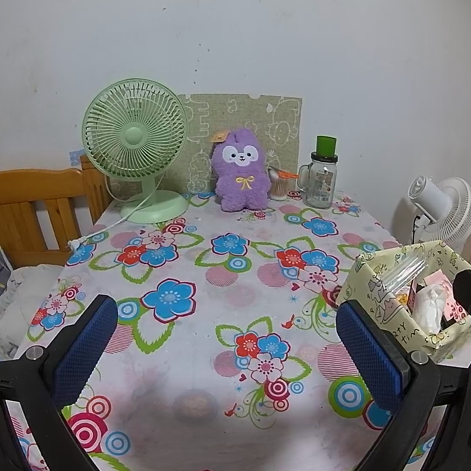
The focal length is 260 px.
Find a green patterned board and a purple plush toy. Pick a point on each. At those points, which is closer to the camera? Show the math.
Green patterned board: pixel (283, 126), depth ≈ 70.7 cm
Purple plush toy: pixel (242, 175), depth ≈ 63.0 cm
Comparison: 63.0 < 70.7
Closer: purple plush toy
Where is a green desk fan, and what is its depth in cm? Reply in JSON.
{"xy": [137, 145], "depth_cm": 47.3}
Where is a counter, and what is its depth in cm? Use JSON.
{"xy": [205, 343], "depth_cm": 30.6}
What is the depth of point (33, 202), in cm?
70.4
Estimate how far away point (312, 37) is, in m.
0.586
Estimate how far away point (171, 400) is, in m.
0.231
